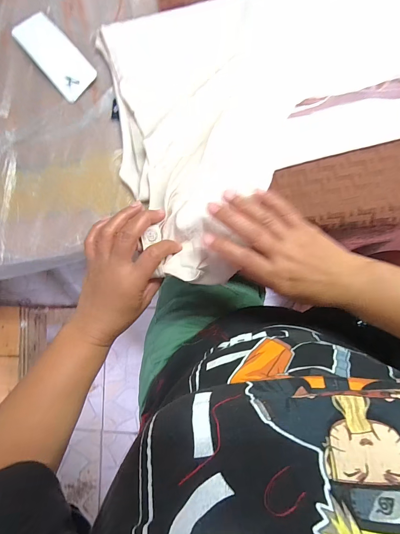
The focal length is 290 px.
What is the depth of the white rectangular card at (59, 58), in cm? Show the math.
Endpoints: (24, 20), (86, 90)
Real span ≈ 11.3 cm
Span in the image = sqrt((86 - 24)^2 + (90 - 20)^2) = 94 px
Distance from the camera = focal length * real span / span in the image = 290 * 11.3 / 94 = 34.9 cm
